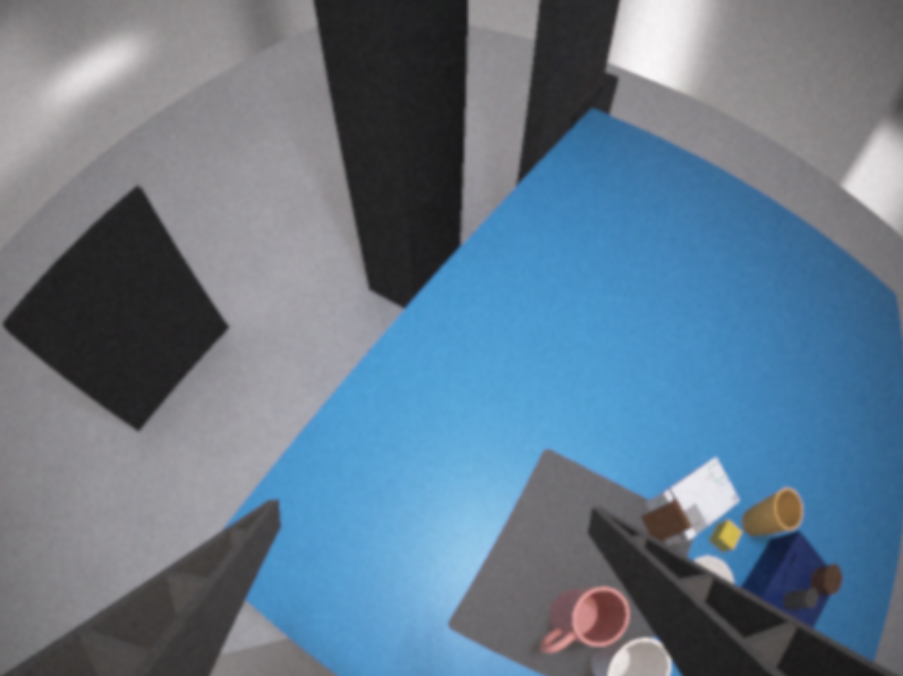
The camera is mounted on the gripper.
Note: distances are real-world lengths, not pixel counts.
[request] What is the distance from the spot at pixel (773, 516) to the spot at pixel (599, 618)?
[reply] 28.3 cm.
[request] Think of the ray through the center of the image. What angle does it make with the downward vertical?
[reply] 33°.
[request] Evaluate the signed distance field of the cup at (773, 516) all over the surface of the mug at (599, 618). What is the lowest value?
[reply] 26.5 cm.
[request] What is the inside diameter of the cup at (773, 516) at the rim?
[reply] 5.5 cm.
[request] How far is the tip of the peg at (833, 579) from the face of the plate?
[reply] 3.0 cm.
